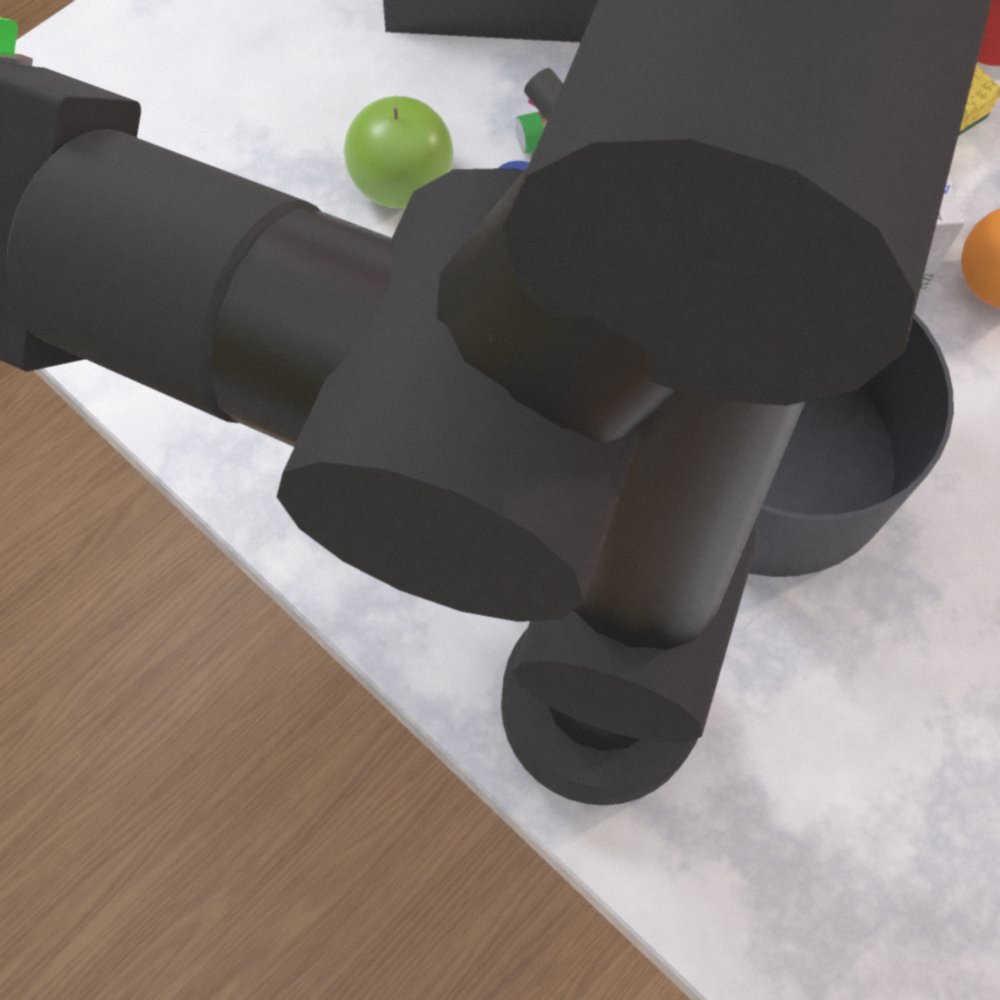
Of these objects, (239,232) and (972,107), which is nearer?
(239,232)

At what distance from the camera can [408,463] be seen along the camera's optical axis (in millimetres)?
298

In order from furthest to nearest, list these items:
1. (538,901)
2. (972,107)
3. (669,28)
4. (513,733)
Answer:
1. (538,901)
2. (972,107)
3. (513,733)
4. (669,28)

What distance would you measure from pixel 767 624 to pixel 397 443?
500 millimetres

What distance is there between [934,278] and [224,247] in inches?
25.33

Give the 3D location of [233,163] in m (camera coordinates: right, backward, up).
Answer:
(-0.188, -0.885, 0.237)

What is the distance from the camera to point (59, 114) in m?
0.365

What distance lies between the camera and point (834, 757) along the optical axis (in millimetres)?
725

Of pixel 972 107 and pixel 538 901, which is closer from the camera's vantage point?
pixel 972 107

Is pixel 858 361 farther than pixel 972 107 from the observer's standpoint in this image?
No

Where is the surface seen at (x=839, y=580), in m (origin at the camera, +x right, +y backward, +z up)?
(0.208, -0.769, -0.049)

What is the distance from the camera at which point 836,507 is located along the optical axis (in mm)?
785

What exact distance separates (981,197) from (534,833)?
0.547 meters

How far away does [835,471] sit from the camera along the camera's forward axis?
31.29 inches

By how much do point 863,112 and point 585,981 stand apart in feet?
4.316

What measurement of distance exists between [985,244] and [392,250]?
0.586 m

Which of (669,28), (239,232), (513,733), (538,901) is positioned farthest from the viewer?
(538,901)

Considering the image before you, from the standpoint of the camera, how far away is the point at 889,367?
0.780 m

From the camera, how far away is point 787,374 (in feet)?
0.919

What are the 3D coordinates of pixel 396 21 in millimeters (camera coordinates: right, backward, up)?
(-76, -928, 353)

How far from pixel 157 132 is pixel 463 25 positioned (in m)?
0.237

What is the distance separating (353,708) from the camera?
1519 mm

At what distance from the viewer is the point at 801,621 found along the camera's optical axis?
2.486ft
